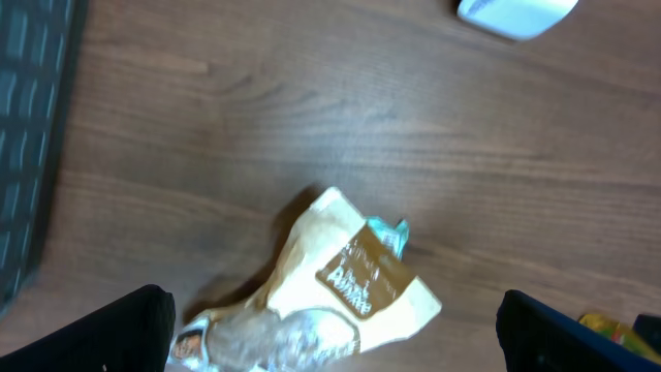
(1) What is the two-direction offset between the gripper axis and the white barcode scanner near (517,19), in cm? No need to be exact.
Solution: right by 18 centimeters / up by 8 centimeters
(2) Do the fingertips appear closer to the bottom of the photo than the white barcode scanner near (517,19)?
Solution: yes
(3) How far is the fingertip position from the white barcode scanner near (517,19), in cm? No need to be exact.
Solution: approx 34 centimeters
